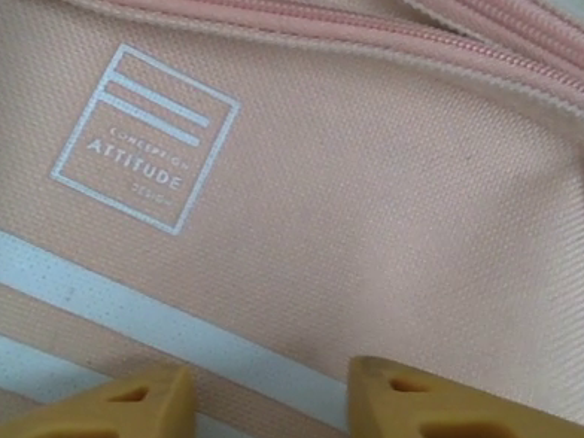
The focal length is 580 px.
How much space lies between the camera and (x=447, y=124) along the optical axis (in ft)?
0.376

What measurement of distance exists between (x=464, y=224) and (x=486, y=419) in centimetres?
4.8

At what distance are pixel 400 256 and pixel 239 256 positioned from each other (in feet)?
0.100

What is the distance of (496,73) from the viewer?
0.111 meters

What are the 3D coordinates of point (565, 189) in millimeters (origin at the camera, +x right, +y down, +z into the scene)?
(55, -6, 120)

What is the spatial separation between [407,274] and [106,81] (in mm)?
64

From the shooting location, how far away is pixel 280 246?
10.3 cm

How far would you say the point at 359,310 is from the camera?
4.20 inches

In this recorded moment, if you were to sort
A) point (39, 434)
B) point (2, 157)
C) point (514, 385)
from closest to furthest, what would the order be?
1. point (39, 434)
2. point (2, 157)
3. point (514, 385)

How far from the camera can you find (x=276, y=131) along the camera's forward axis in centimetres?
10.4

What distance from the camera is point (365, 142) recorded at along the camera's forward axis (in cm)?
10.9

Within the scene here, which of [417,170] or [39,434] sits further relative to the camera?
[417,170]

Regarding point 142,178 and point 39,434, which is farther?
point 142,178

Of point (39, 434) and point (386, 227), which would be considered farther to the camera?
point (386, 227)

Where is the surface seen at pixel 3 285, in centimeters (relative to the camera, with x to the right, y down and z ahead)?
(-4.5, 1.0, 9.0)

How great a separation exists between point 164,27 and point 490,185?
0.069m

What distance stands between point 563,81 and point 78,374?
4.08 inches

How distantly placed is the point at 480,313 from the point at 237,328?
0.155 ft

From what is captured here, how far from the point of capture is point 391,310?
0.108m

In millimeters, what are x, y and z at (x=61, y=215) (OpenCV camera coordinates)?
(-37, -1, 93)

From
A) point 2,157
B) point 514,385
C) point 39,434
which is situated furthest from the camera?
point 514,385

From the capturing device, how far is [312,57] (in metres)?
0.107

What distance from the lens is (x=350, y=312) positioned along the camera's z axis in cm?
10.6
